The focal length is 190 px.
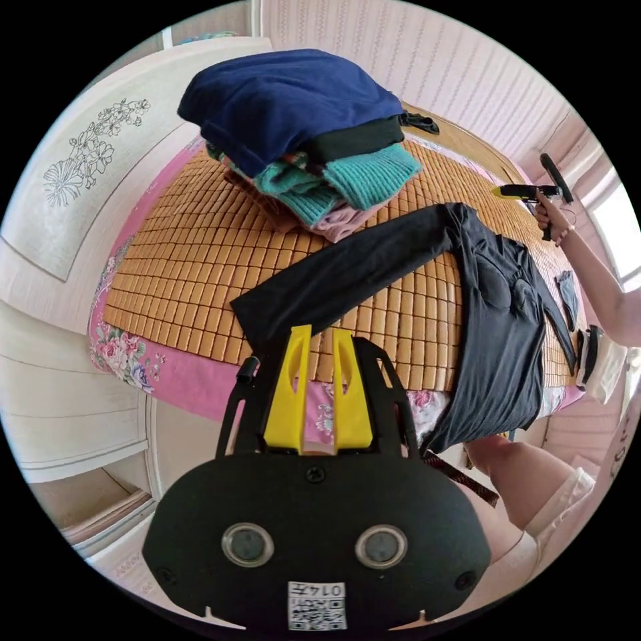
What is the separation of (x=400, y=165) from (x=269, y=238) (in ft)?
0.797

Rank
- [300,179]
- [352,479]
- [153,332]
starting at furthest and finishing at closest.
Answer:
[153,332]
[300,179]
[352,479]

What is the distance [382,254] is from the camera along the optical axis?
0.300 metres

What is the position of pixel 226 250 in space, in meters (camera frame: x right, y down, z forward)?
(-0.173, -0.138, 0.296)

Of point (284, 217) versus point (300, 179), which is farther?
point (284, 217)

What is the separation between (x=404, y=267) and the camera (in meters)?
0.296

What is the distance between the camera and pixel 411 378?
26.3 cm

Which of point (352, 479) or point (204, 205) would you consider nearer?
point (352, 479)

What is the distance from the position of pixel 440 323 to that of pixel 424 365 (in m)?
0.080

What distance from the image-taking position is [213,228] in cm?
30.2

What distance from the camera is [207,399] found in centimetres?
24.8

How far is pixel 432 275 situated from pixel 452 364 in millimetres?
161

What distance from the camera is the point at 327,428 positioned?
0.253m

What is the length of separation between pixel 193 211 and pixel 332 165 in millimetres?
336

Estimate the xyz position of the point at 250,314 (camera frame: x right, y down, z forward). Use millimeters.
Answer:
(-110, -19, 272)

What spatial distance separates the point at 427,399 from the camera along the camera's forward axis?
0.851 ft

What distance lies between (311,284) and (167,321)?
0.259m

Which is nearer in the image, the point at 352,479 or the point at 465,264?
the point at 352,479

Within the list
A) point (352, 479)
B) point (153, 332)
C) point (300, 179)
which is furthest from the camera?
point (153, 332)

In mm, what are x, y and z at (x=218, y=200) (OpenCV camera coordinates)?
(-231, -277, 321)

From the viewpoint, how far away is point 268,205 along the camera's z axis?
25.4cm

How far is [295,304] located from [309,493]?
252mm

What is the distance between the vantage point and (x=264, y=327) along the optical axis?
269mm
